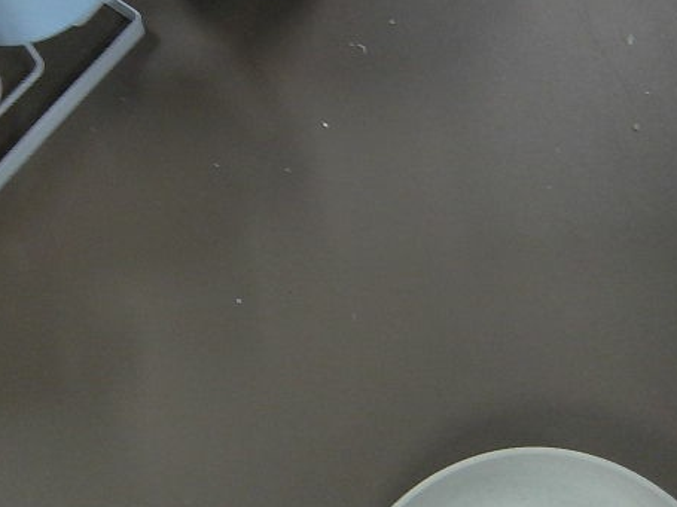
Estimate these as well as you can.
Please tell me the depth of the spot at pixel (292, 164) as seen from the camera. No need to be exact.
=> Looks like 34 centimeters.
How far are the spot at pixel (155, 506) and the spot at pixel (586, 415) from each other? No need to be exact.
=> Straight line: 19 centimeters.
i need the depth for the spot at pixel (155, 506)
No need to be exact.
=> Somewhere near 29 centimeters.
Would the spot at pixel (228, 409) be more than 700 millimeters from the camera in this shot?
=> nope
